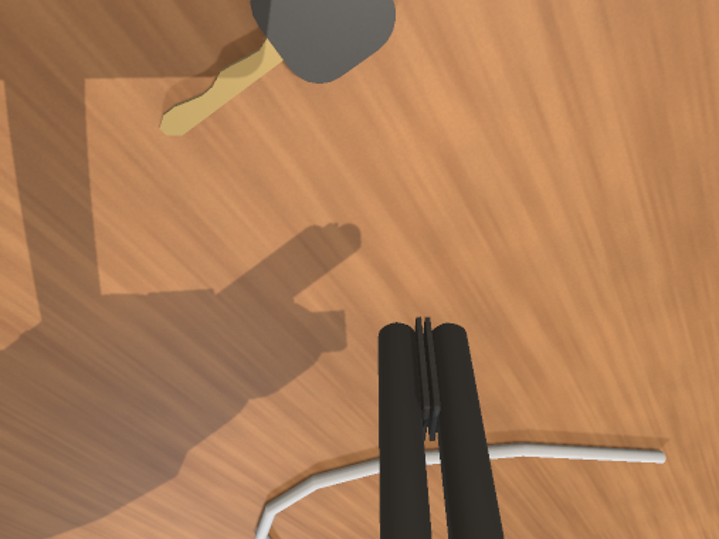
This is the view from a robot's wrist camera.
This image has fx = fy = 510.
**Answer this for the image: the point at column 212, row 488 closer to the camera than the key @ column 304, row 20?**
no

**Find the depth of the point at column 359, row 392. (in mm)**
roughly 185 millimetres

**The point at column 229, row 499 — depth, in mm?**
roughly 215 millimetres

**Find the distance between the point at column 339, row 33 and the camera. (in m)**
roughly 0.109 metres

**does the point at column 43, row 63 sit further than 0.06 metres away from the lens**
yes

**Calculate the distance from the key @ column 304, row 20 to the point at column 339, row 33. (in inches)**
roughly 0.3 inches

